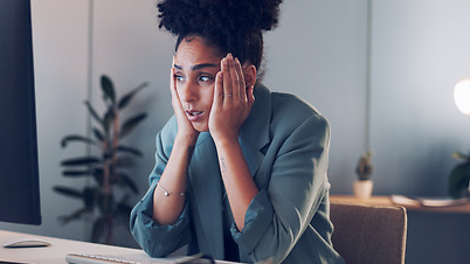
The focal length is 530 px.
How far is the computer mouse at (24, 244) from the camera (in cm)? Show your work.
Endpoints: (3, 245), (51, 243)
Physical size ≈ 11.9 cm
Apparent size = √((51 − 3)² + (245 − 243)²) = 48 px
Depth = focal length × physical size ÷ apparent size = 530 × 11.9 ÷ 48 = 131.4 cm
